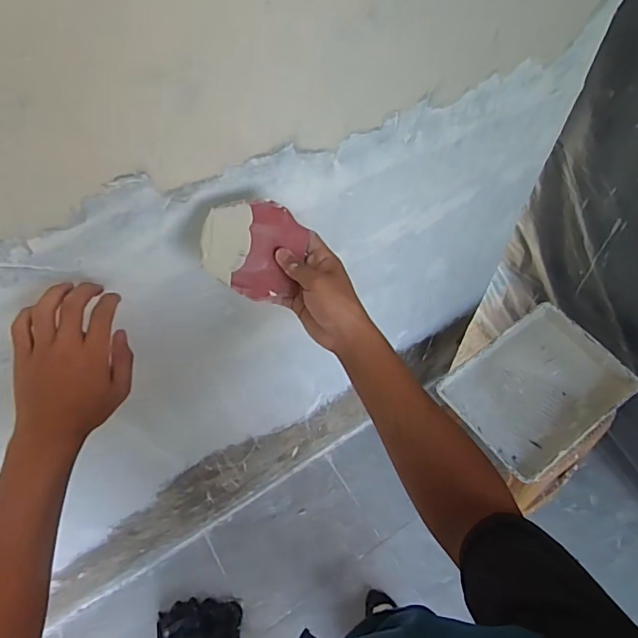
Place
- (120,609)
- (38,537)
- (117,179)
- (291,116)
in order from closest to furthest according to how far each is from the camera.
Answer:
(38,537), (117,179), (291,116), (120,609)

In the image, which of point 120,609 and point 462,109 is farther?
point 120,609

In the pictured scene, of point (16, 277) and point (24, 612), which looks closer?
point (24, 612)

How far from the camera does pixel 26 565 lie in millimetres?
372

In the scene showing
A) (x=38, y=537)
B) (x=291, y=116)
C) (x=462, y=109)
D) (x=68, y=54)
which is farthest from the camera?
(x=462, y=109)

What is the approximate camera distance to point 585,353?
3.291 ft

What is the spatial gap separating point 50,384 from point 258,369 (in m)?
0.44

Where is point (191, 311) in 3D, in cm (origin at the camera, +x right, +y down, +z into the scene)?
(-15.7, -0.9, 60.5)

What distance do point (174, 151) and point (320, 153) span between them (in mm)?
162

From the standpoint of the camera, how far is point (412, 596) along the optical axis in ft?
3.98

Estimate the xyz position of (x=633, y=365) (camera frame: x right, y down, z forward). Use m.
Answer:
(0.716, 0.106, 1.027)

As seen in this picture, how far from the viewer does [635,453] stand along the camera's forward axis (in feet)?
3.77

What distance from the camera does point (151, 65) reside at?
0.37 meters

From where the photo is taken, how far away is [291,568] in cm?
130.9

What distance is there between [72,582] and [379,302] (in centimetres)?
88.7

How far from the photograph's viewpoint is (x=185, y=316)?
605 mm

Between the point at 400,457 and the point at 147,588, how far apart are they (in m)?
1.11

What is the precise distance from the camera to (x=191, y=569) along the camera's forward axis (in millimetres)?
1271

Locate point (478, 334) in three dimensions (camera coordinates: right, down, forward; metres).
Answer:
(0.541, 0.053, 1.570)

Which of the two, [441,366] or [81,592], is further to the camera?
[441,366]

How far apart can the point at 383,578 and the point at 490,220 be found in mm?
979

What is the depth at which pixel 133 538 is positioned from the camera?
1078 mm

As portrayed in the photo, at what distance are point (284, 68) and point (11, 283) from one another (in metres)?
0.31
